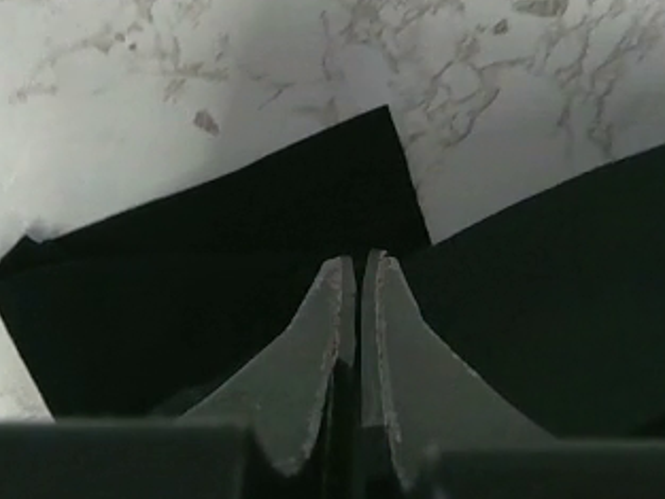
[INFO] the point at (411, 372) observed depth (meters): 0.094
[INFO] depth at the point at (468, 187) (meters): 0.346
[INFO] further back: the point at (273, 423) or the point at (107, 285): point at (107, 285)
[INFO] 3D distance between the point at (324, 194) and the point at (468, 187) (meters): 0.063
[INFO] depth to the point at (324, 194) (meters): 0.327
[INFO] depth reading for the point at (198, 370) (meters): 0.316
